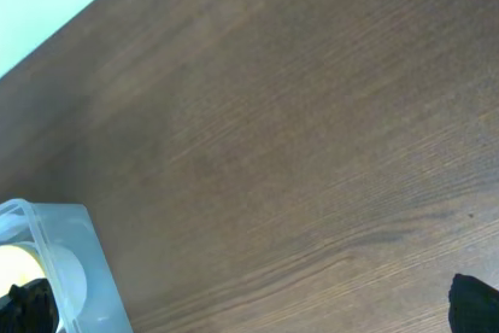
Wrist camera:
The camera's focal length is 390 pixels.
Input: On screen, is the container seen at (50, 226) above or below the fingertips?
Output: above
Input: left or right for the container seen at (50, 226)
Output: left
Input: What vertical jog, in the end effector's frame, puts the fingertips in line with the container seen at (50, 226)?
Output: down: 16.9 centimetres
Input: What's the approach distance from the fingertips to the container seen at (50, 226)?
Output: 27.5 centimetres
